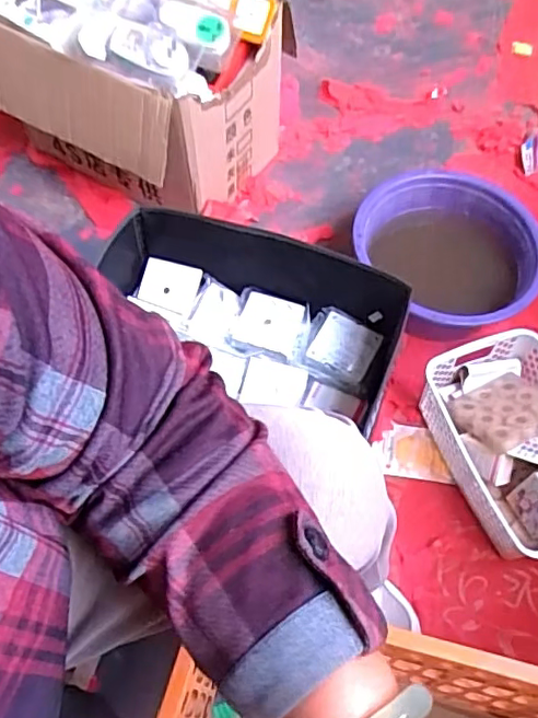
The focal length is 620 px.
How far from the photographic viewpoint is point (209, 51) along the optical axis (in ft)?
3.052

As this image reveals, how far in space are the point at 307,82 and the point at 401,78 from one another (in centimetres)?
19.4

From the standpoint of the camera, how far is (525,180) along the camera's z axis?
1.186m

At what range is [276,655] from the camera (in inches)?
9.85

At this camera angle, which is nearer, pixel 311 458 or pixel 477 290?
pixel 311 458

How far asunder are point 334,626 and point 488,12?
1580mm

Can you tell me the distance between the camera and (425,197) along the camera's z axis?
1050 mm

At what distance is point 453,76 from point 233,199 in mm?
557

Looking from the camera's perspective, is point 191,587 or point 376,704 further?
point 191,587

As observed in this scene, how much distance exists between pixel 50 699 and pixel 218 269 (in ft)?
2.342

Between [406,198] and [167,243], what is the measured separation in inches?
15.83

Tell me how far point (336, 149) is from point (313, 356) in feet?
1.817

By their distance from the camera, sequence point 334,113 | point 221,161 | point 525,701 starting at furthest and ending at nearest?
point 334,113 → point 221,161 → point 525,701

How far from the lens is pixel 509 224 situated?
100.0 centimetres

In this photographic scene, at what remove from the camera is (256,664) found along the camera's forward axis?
0.831 ft

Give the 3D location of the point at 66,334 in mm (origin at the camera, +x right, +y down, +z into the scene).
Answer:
(-82, -9, 253)

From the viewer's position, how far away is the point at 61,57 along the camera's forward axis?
92.8cm

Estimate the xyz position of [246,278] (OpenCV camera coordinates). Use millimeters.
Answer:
(-33, -117, 931)

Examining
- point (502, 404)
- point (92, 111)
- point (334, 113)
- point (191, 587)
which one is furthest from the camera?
point (334, 113)

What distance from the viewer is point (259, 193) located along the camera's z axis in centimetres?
116.5

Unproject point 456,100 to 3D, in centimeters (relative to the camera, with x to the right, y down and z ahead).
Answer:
(38.3, -52.2, 130.3)

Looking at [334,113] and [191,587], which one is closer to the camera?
[191,587]

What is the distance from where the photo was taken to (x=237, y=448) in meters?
0.309
